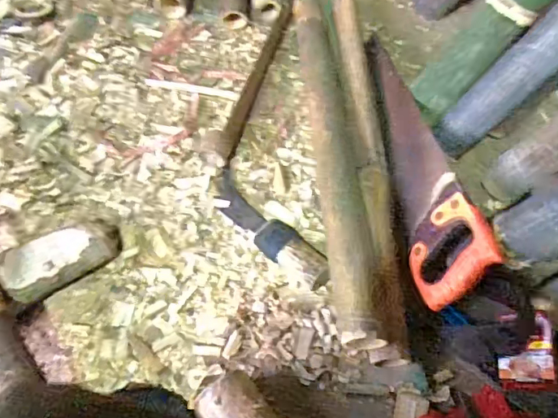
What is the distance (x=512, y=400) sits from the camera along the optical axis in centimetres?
59.4

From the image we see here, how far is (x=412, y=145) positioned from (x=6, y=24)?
749mm

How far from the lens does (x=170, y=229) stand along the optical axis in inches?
27.98

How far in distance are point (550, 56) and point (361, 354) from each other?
44.0 cm

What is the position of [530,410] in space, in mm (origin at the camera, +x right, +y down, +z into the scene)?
(290, 231, 586)

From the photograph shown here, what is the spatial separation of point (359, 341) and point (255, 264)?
179 mm

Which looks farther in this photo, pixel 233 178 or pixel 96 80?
pixel 96 80

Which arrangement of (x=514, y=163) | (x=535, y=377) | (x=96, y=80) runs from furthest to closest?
(x=96, y=80) > (x=514, y=163) > (x=535, y=377)

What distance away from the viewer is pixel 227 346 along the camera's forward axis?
63.8cm

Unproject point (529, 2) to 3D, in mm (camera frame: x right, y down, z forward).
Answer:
(318, -262, 625)

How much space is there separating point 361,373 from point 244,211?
0.896 feet

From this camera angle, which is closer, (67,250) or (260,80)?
(67,250)

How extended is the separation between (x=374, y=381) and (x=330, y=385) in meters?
0.05

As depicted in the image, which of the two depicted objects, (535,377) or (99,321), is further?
(99,321)

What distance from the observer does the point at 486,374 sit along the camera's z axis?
2.023 feet

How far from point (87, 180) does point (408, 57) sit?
59.1 cm

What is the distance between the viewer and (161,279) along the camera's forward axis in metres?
0.68

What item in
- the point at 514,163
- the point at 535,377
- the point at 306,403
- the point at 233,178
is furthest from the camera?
the point at 233,178

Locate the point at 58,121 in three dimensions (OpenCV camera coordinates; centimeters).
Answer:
(-35.7, -14.1, 79.5)

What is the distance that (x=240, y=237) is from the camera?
0.71 m

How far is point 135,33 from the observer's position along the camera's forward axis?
0.91 meters

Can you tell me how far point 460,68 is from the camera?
70.8cm

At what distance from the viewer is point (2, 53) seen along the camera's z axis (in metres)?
0.84
